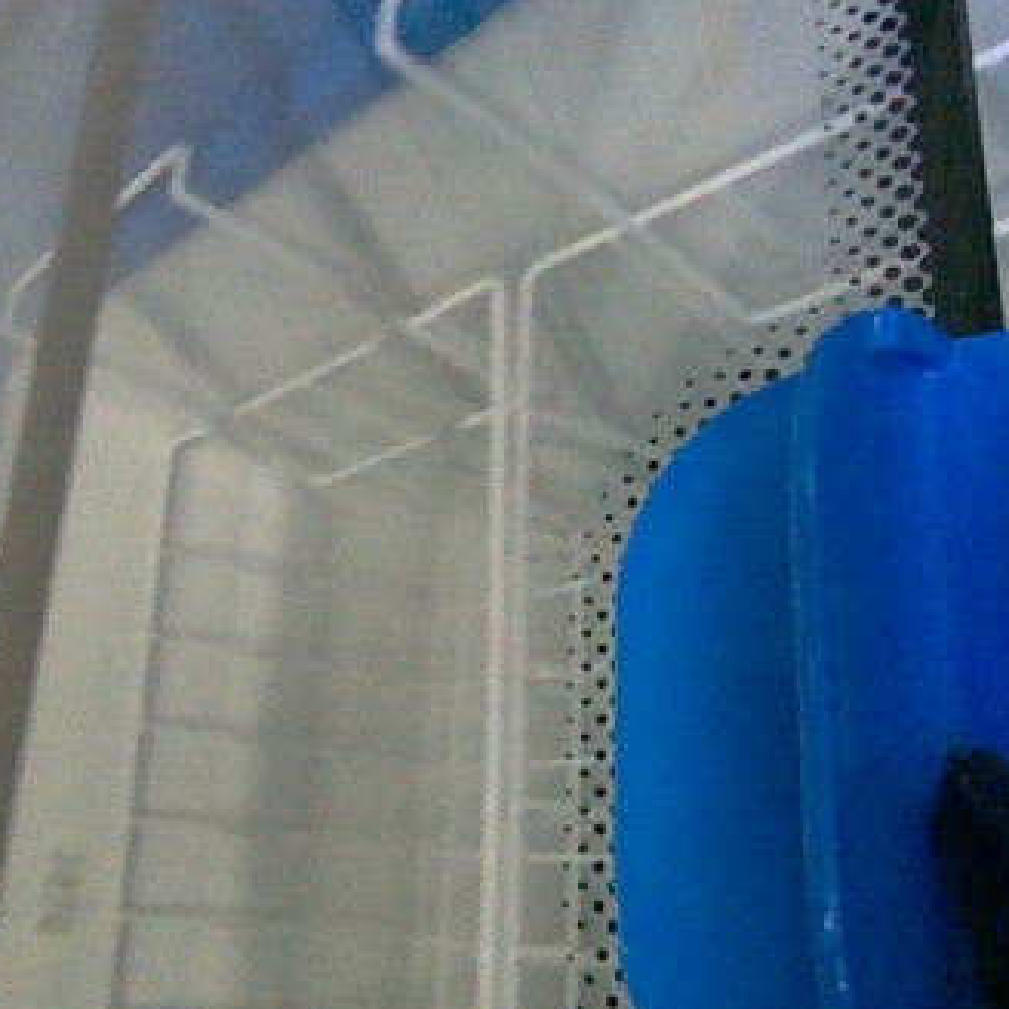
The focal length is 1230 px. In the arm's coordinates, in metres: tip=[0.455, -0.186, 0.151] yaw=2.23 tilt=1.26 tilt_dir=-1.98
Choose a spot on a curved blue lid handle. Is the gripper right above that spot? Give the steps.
Curved blue lid handle: at (795, 795)
Going straight down, the gripper lands at: (662, 835)
Gap right in the image ≈ 0.015 m
Gap up in the image ≈ 0.001 m
Image right, in the arm's axes = (cos(yaw), sin(yaw)) = (cos(2.23), sin(2.23)) = (-0.612, 0.790)
Image up, in the arm's axes = (-sin(yaw), cos(yaw)) = (-0.790, -0.612)
Move = gap right × image right + gap up × image up = 0.015 × (-0.612, 0.790) + 0.001 × (-0.790, -0.612) = (-0.010, 0.011) m
Goal = tip + move = (0.455, -0.186) + (-0.010, 0.011) = (0.445, -0.175) m
Length of the move = √((-0.010)² + 0.011²) = 0.015 m
Lined up (within 0.02 m)? 0.015 < 0.02, so yes
